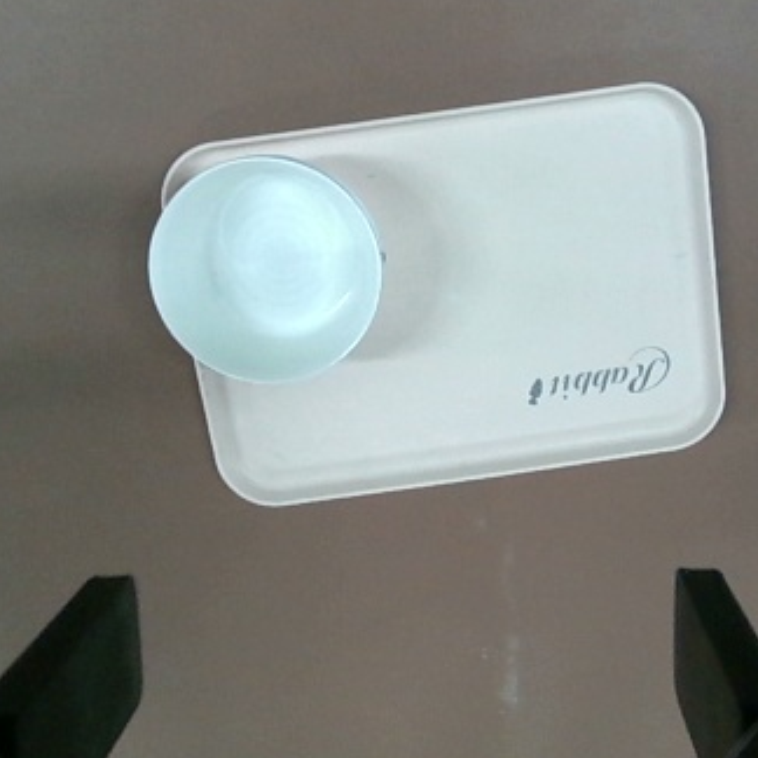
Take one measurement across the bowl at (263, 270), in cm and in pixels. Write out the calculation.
Actual size ~ 11.9 cm
Edge pixels: (264, 157), (264, 382)
Apparent size = 382 - 157 = 225 px
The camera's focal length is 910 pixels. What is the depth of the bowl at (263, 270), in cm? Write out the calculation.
Depth = focal length * actual size / apparent size = 910 * 11.9 / 225 = 48.1 cm
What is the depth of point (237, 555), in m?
0.562
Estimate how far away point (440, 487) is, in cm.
55.7
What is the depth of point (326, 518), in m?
0.559
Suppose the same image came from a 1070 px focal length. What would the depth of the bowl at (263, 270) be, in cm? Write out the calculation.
Depth = focal length * actual size / apparent size = 1070 * 11.9 / 225 = 56.6 cm
